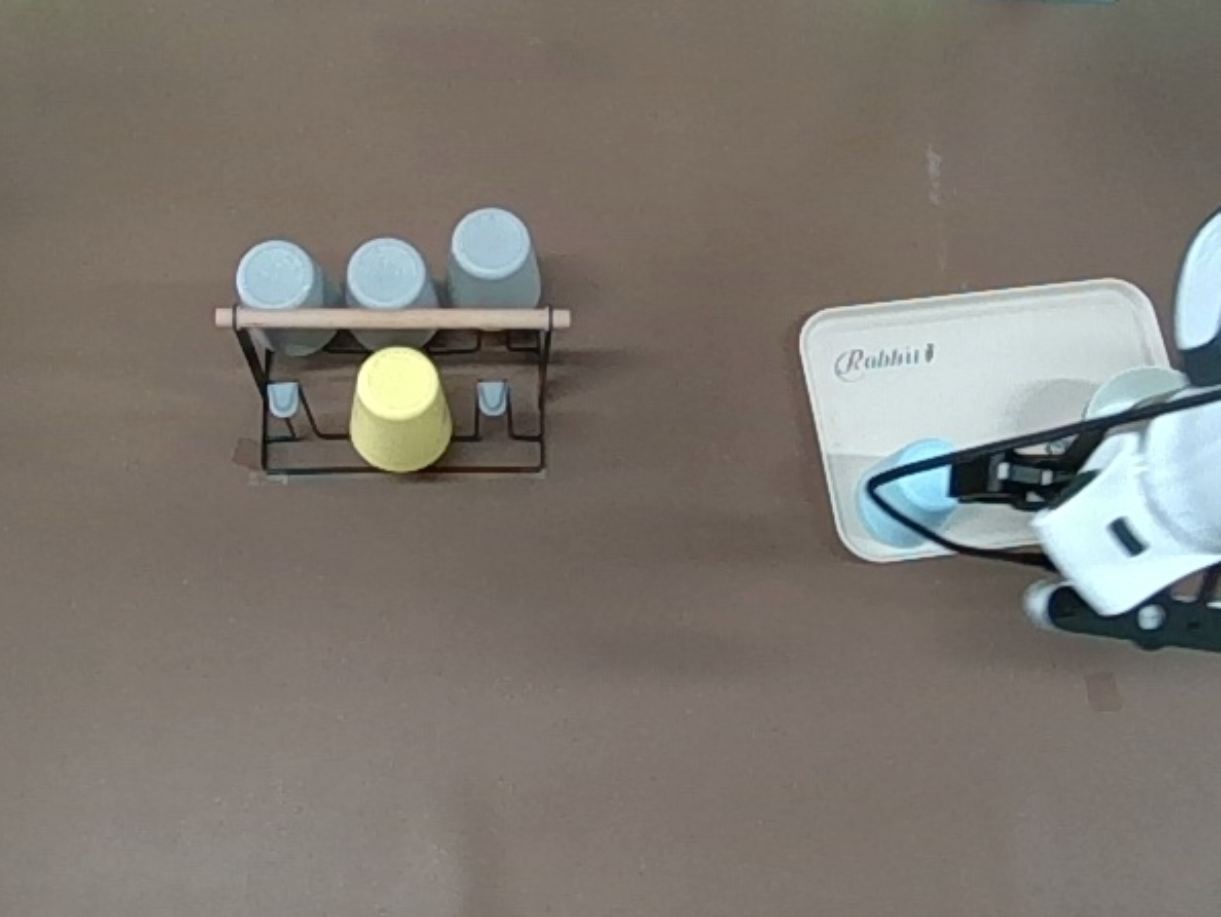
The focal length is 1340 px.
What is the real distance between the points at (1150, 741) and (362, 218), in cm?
76.5
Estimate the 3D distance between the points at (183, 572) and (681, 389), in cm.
43.8
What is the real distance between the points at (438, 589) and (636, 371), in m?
0.251
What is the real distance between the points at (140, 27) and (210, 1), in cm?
7.0
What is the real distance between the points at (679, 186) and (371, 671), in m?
0.505
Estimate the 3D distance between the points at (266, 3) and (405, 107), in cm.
17.4
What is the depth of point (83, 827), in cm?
101.5
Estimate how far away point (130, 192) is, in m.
1.189
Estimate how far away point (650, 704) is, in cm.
104.6
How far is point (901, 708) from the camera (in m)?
1.044
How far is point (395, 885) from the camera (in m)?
1.000
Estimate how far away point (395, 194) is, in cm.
119.1
